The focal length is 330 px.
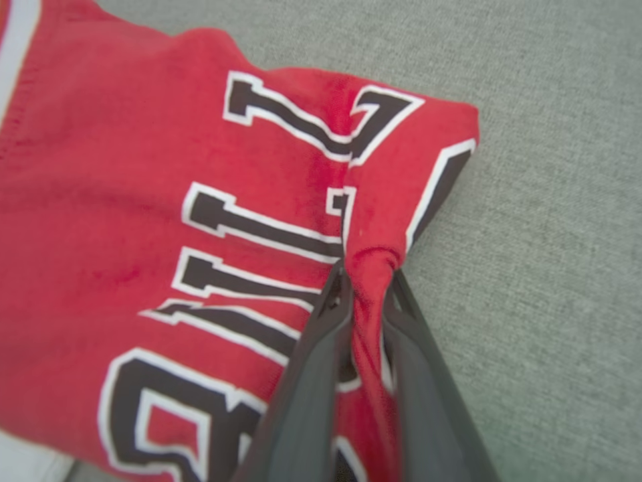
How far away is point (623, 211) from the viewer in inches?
3.79

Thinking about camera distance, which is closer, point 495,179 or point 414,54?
point 495,179

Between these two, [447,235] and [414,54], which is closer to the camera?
[447,235]

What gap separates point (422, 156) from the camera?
0.086 metres

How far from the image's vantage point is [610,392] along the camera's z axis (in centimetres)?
8.1

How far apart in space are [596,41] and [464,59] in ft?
0.196

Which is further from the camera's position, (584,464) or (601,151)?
(601,151)

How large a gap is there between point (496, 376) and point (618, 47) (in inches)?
5.74

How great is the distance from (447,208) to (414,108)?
0.033 metres

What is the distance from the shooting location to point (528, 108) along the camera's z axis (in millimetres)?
114

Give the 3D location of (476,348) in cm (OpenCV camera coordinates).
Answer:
(4.4, 3.0, 8.9)

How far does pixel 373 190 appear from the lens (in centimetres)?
8.8

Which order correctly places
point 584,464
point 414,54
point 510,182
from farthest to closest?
point 414,54
point 510,182
point 584,464

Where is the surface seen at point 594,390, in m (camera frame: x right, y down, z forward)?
(0.075, 0.041, 0.082)

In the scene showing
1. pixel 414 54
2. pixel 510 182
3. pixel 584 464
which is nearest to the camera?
pixel 584 464

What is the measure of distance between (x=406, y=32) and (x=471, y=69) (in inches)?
1.29

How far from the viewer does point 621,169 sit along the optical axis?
3.99 inches

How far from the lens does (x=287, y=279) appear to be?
0.098m

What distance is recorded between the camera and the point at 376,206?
8.6 centimetres

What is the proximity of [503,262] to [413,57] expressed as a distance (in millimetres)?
88

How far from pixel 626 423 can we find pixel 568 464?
0.066 ft

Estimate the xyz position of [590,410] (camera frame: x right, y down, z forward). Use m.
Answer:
(0.072, 0.046, 0.080)

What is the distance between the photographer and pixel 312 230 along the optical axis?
10.0cm
